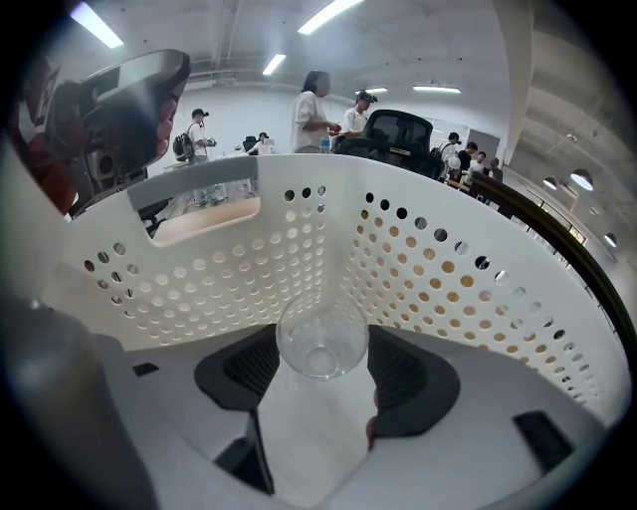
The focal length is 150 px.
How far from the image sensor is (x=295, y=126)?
1024 millimetres

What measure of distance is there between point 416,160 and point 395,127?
16.6cm

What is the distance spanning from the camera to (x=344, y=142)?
1.917ft

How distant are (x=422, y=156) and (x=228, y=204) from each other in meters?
0.840

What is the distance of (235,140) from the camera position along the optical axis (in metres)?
3.661

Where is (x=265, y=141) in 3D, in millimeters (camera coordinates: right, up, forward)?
(-1529, 2955, 3333)

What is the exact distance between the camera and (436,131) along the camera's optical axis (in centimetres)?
308.7

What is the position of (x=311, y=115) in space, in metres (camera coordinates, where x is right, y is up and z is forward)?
(-0.097, 1.113, 0.964)

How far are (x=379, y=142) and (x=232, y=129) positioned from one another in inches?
208.56

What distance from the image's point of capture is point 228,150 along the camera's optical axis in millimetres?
3720

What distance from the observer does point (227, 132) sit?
339.5 centimetres

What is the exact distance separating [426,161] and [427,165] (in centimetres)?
2.0

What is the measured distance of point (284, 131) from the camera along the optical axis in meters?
4.316

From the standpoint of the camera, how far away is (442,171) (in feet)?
1.842
